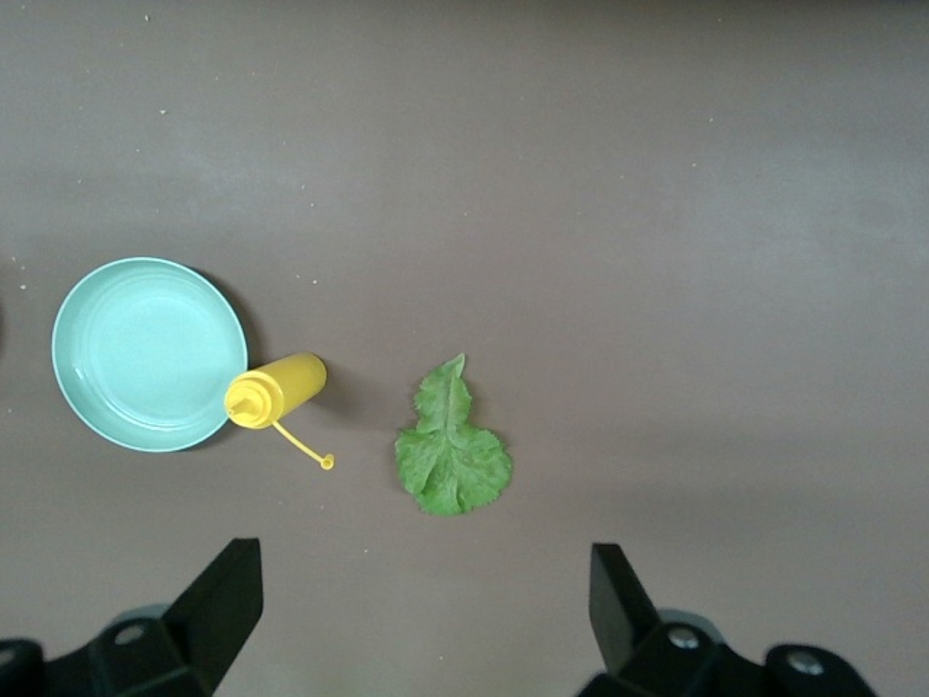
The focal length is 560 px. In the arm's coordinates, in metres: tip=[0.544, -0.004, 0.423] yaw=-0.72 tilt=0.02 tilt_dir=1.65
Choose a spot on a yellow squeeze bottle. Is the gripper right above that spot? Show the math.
Yellow squeeze bottle: pixel (266, 392)
Spot straight below the gripper: (461, 368)
Offset right in the picture ≈ -0.150 m
Offset up in the picture ≈ 0.001 m
Picture right, in the arm's axes = (cos(yaw), sin(yaw)) = (cos(-0.72), sin(-0.72)) = (0.752, -0.659)
Picture up, in the arm's axes = (-sin(yaw), cos(yaw)) = (0.659, 0.752)
Move = offset right × picture right + offset up × picture up = -0.150 × (0.752, -0.659) + 0.001 × (0.659, 0.752) = (-0.112, 0.100) m
Goal = tip + move = (0.544, -0.004) + (-0.112, 0.100) = (0.432, 0.096) m
Length of the move = √((-0.112)² + 0.100²) = 0.150 m
Lined up (within 0.02 m)? 0.150 ≥ 0.02, so no
